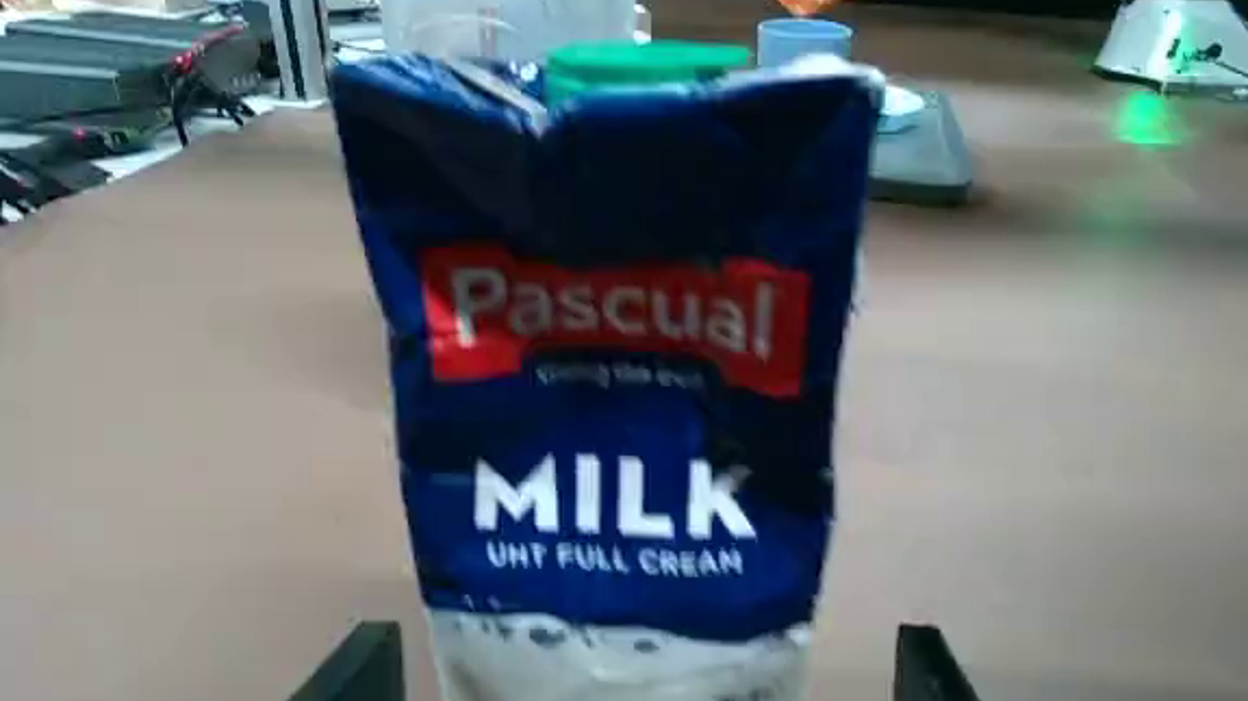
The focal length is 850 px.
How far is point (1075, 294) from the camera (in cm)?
53.4
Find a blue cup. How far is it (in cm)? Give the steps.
Position in the image: (784, 37)
Endpoints: (758, 42), (851, 42)
Apparent size = 851 - 758 = 93 px
Physical size ≈ 7.5 cm
Depth = focal length * physical size / apparent size = 850 * 7.5 / 93 = 68.5 cm
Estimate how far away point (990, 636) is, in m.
0.286
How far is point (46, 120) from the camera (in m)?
0.703
